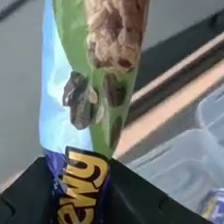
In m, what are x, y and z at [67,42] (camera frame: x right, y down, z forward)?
(-0.011, -0.018, 0.085)

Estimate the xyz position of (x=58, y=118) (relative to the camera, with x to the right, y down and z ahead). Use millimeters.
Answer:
(-14, 2, 88)

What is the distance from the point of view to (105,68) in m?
0.09

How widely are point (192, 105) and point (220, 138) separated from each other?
6.1 cm

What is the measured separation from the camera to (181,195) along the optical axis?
1.524ft

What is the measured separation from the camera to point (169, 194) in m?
0.47

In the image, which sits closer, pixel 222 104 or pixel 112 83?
pixel 112 83

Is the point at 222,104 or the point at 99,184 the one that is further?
the point at 222,104

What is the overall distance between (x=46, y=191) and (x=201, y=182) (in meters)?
0.43

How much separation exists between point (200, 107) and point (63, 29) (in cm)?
45.4

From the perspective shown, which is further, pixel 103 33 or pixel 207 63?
pixel 207 63

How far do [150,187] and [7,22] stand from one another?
1885 millimetres

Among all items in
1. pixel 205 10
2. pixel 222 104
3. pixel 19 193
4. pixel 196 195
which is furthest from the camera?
pixel 205 10

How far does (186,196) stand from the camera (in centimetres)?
46.1

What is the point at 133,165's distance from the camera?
50.1 centimetres

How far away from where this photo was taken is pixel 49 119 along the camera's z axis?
8.9cm

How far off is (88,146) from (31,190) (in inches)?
0.75

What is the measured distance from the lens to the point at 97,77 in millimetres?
86

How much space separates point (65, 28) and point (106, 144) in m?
0.03

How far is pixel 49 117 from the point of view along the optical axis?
89mm

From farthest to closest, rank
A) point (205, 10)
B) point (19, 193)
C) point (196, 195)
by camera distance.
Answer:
point (205, 10) > point (196, 195) > point (19, 193)

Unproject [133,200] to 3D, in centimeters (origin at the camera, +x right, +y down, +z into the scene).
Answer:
(0.4, 1.9, 7.5)

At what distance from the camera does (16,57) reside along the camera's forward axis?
1683 mm
